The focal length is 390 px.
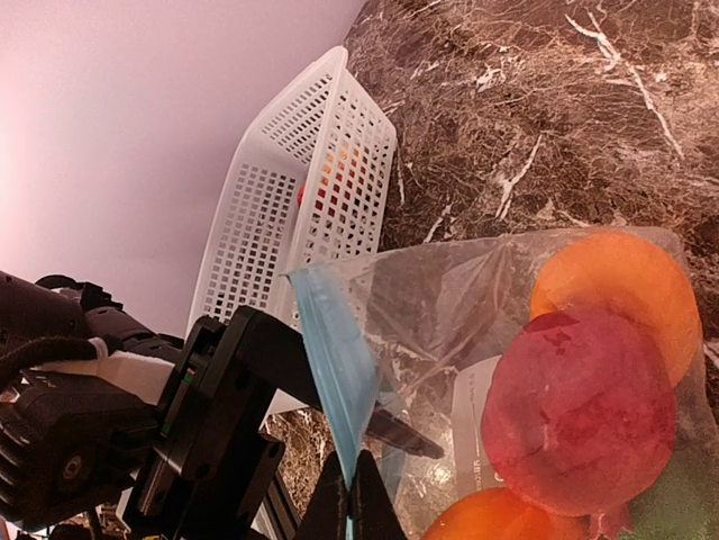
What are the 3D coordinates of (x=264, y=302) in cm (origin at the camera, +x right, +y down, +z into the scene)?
(-10.9, 4.0, 48.9)

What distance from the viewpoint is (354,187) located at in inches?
12.64

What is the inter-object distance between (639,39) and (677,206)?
132mm

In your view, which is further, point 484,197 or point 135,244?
point 135,244

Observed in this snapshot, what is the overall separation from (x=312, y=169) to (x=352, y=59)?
376 millimetres

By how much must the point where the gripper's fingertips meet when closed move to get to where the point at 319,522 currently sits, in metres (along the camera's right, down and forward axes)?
(-0.006, -0.004, -0.032)

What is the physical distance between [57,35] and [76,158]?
221 mm

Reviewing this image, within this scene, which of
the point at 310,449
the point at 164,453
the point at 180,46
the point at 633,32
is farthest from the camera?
the point at 180,46

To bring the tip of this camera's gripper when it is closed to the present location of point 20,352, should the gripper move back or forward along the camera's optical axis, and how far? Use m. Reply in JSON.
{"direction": "back", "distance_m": 0.024}

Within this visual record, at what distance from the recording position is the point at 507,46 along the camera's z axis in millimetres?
288

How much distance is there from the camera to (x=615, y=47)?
0.199 meters

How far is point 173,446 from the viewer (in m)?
0.120

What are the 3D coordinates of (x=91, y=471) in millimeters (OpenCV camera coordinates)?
(-68, 53, 77)

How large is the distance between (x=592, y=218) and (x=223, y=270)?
16.33 inches

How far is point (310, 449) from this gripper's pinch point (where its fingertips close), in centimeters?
29.9

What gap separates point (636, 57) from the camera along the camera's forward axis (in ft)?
0.606

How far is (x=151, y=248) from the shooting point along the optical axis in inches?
25.80

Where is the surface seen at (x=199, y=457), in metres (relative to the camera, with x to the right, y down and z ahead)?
(-0.054, 0.068, 0.121)

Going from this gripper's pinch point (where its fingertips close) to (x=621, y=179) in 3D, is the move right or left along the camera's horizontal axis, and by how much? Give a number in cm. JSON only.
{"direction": "right", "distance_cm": 16.4}

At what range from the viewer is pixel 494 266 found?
0.243m

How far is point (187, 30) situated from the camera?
1.745ft

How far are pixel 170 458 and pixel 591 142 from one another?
286mm

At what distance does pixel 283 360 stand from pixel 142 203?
0.620 m

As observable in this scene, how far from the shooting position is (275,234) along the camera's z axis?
0.507 m

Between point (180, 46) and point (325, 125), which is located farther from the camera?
point (180, 46)

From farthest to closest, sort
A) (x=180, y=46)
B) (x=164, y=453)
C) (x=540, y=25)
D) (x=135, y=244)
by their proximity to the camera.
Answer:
(x=135, y=244), (x=180, y=46), (x=540, y=25), (x=164, y=453)

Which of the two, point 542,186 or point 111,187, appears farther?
point 111,187
